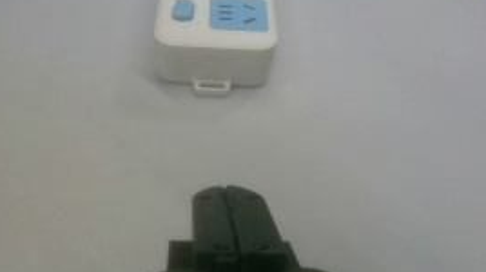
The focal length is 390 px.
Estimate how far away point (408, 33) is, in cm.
27.8
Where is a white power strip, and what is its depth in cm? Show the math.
Location: (214, 20)
Edges: (155, 35), (276, 35)
Apparent span = 276 − 155 = 121 px
True span ≈ 6.9 cm
Distance from the camera = focal length × true span ÷ apparent span = 390 × 6.9 ÷ 121 = 22.2 cm
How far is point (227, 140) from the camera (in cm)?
21.8
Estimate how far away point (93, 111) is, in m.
0.226
